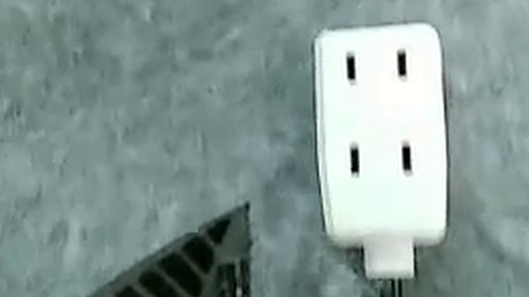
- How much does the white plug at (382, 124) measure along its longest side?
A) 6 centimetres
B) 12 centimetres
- A
